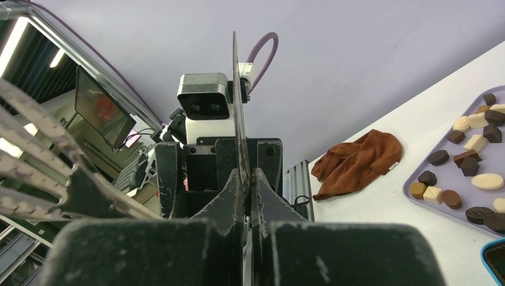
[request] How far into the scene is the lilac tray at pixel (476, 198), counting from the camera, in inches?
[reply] 16.2
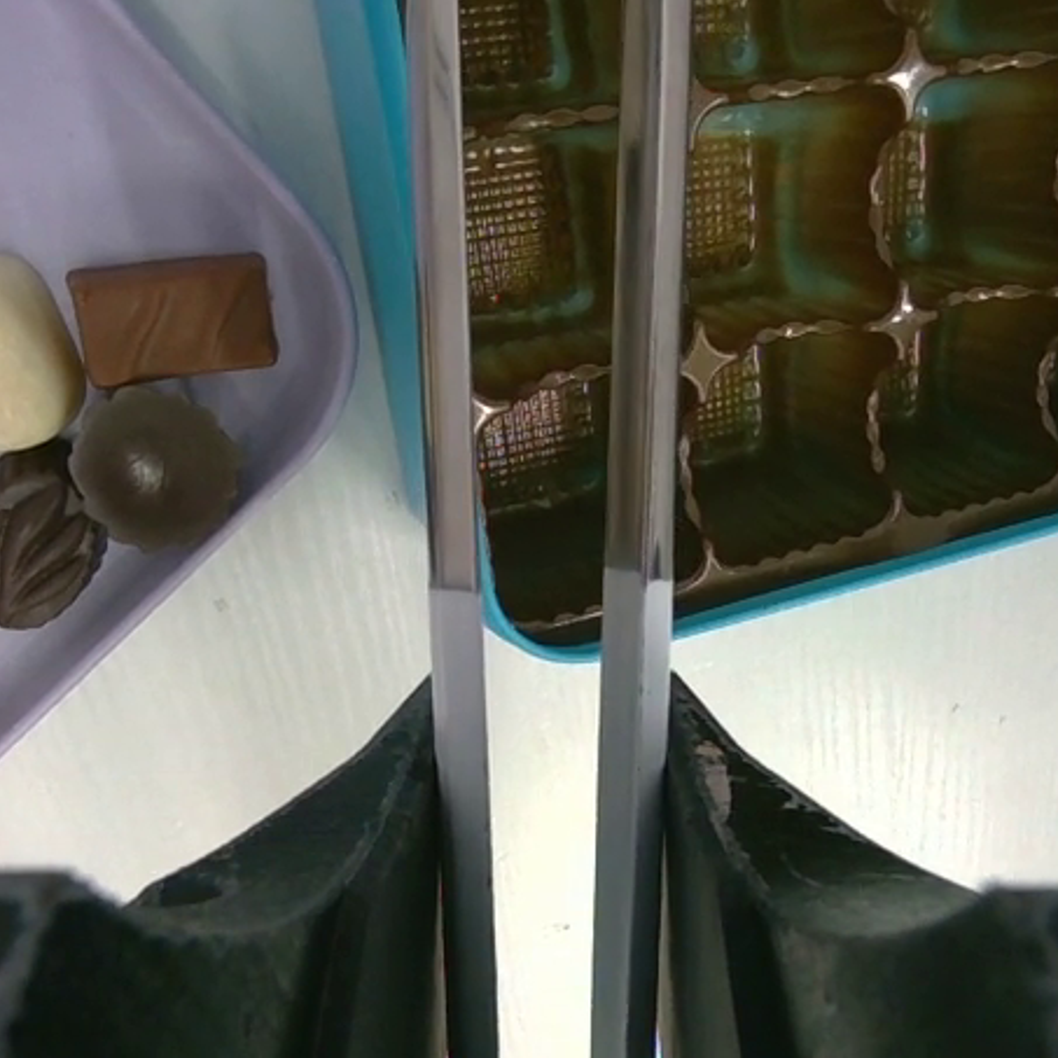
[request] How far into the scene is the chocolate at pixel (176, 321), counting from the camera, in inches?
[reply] 7.0
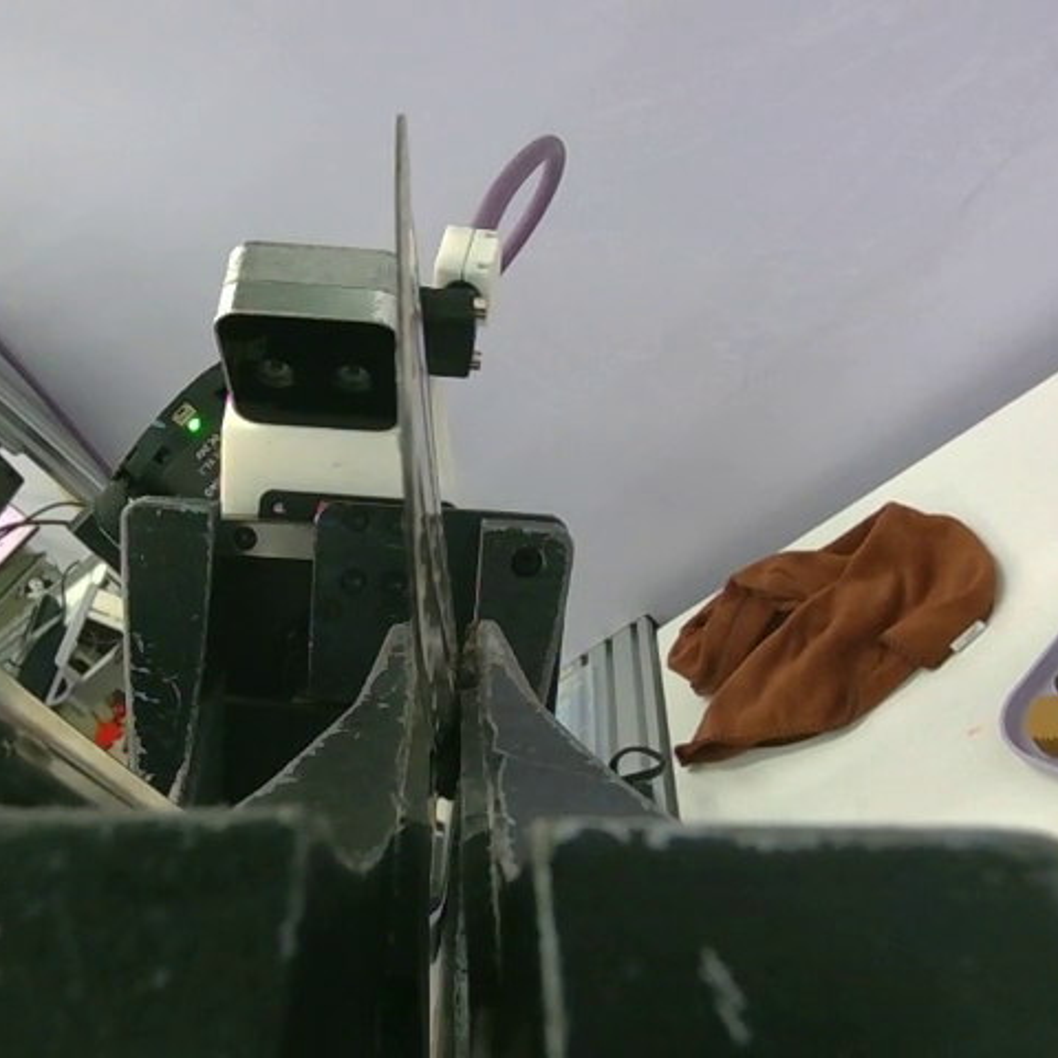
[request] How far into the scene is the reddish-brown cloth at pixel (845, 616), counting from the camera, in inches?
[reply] 25.6
